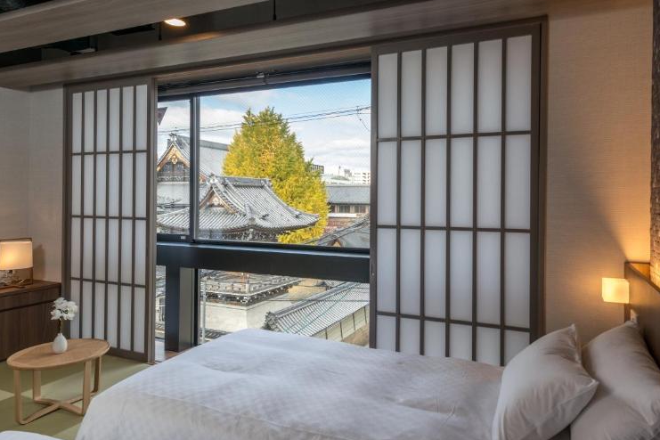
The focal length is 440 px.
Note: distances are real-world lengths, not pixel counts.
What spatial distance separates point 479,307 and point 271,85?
247 cm

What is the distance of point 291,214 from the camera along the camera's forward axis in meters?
4.30

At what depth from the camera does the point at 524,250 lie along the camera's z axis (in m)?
2.68

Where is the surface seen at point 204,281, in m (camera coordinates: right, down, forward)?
(-1.26, 0.61, 4.67)

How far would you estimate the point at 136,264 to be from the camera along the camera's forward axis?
419cm

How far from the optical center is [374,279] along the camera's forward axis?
3.12 m

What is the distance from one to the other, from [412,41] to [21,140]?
4.07 meters

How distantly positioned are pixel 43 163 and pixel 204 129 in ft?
5.60

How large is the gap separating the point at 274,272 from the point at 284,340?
44.2 inches

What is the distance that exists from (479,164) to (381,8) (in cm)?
113

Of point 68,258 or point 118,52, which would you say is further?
point 68,258

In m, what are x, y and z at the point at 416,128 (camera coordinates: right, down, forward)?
(0.60, -0.62, 2.96)

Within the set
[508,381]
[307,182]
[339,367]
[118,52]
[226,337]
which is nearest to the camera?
[508,381]

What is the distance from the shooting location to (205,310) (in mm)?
4663

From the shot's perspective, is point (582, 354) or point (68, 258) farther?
point (68, 258)

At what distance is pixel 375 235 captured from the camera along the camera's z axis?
309cm

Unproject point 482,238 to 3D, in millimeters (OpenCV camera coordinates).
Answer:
(988, 117, 2786)

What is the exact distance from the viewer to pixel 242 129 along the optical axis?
439cm

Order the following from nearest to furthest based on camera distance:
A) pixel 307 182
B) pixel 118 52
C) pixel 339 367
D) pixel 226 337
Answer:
pixel 339 367
pixel 226 337
pixel 118 52
pixel 307 182

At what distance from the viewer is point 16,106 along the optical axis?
4638 millimetres

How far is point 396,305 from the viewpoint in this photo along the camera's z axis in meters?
3.05

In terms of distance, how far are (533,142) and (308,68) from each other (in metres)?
1.87

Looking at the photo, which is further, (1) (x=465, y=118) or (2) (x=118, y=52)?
(2) (x=118, y=52)
